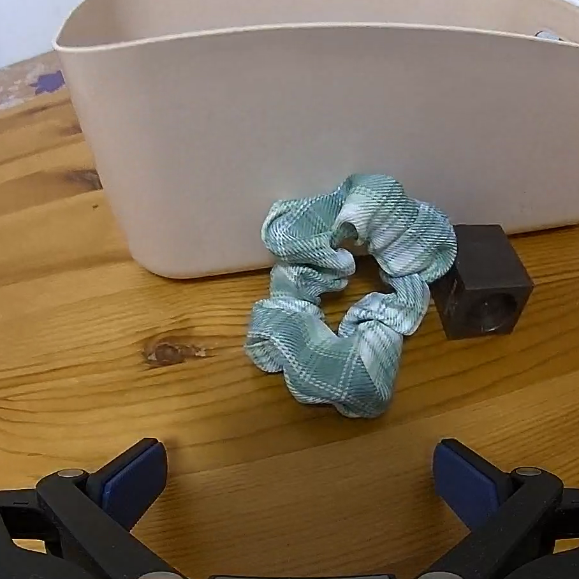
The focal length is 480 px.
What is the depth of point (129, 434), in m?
0.172
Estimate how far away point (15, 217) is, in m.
0.261
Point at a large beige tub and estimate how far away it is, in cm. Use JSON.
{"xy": [226, 88], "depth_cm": 13.5}
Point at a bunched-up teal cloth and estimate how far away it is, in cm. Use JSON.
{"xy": [350, 370], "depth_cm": 16.5}
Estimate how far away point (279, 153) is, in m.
0.159
